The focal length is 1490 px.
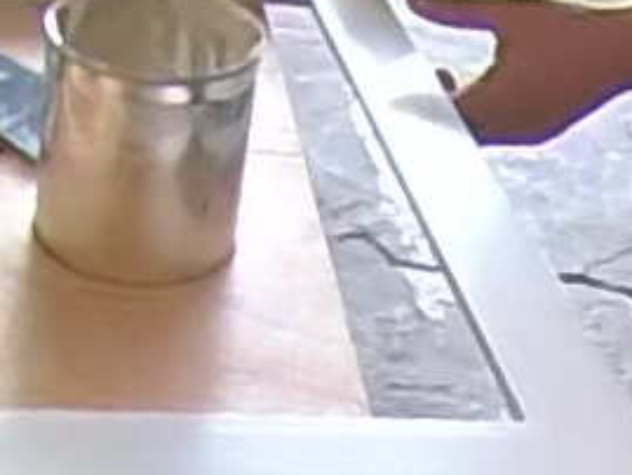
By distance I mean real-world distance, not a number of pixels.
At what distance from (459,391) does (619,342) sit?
302 mm

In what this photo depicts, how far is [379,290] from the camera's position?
2.291 m

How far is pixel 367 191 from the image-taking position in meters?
2.523

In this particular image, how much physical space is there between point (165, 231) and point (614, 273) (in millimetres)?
1747

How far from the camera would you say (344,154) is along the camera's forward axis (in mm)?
2678

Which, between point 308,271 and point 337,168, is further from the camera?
point 337,168

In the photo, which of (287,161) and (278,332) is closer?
(278,332)

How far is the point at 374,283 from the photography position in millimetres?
2302

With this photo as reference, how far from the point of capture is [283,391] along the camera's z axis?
658mm

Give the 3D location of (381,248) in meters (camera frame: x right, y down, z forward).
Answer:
(0.102, 0.016, 2.361)

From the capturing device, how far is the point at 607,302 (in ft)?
7.543

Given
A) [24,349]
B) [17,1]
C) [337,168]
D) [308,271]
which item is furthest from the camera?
[337,168]

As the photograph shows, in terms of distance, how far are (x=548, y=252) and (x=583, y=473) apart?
187.4cm

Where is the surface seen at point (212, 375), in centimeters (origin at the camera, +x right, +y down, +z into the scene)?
(-4.6, 6.1, 66.0)

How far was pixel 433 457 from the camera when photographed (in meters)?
0.583

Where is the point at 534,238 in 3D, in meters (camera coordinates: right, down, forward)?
(0.351, 0.001, 2.468)

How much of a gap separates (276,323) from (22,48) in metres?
0.316

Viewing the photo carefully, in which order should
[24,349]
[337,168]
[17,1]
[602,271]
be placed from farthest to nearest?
1. [337,168]
2. [602,271]
3. [17,1]
4. [24,349]

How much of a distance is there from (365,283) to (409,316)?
0.106 m

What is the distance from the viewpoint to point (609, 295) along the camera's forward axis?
231.9cm

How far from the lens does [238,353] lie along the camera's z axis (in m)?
0.672

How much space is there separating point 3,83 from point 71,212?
14.6cm

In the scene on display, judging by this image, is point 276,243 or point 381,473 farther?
point 276,243
